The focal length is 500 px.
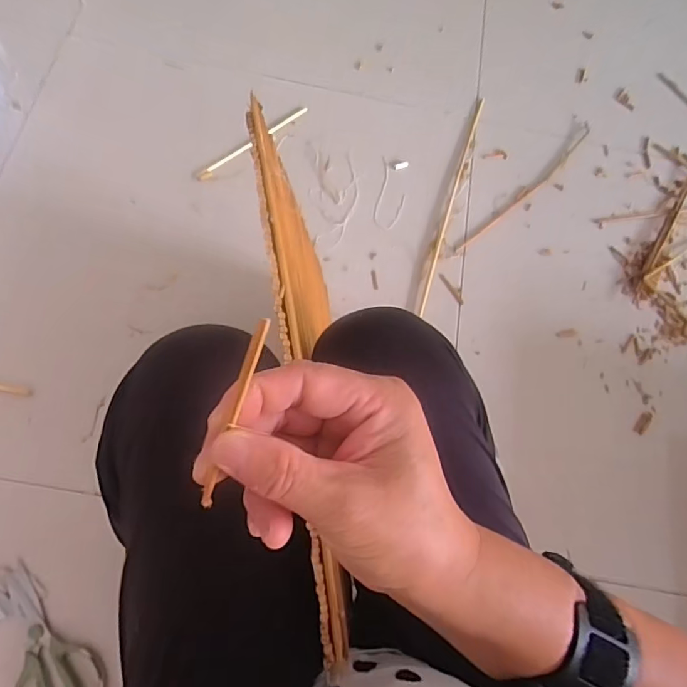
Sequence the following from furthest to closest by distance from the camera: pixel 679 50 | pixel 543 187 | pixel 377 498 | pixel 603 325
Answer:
pixel 679 50, pixel 543 187, pixel 603 325, pixel 377 498

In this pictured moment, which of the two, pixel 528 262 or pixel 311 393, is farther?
pixel 528 262

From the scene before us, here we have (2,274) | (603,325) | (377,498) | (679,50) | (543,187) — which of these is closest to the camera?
(377,498)

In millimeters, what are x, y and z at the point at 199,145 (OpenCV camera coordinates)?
(-255, -351, 879)

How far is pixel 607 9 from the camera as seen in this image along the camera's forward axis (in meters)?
1.03

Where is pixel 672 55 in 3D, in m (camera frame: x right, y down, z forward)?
(0.666, -0.584, 1.007)

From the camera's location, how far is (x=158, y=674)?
0.31 m

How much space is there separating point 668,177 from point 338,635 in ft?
3.26

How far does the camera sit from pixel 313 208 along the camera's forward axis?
0.86 metres

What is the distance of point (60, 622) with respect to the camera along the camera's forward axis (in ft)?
2.07

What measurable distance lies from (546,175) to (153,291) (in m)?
0.73

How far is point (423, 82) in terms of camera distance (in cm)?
96.2

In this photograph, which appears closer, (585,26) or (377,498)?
(377,498)

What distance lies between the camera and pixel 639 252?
0.87 metres

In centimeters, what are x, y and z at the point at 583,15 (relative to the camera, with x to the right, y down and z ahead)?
(50.4, -68.8, 104.1)

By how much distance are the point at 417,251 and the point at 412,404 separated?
0.67 metres

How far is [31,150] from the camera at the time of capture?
0.81 meters

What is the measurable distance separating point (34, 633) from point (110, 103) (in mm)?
835

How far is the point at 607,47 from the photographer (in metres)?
1.02

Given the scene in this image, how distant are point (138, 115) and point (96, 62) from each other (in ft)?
0.54

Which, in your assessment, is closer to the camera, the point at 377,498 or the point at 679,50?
the point at 377,498

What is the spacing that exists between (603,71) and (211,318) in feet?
3.03

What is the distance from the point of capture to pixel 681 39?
1.01 m
